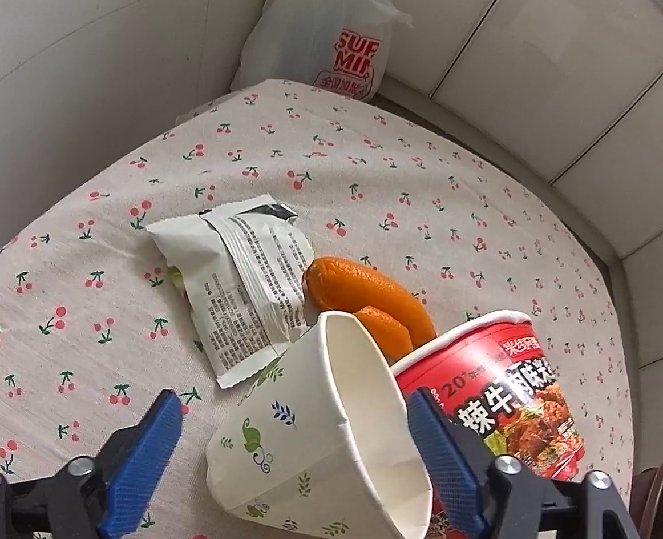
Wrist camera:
| camera-to-surface at (400, 90) distance | 77.6 cm. |
| lens-to-surface at (556, 197) distance | 83.6 cm. |
| pixel of the tipped cup | (314, 435) |
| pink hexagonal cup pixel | No pink hexagonal cup visible. |
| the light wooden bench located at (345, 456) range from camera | Can't see any light wooden bench. |
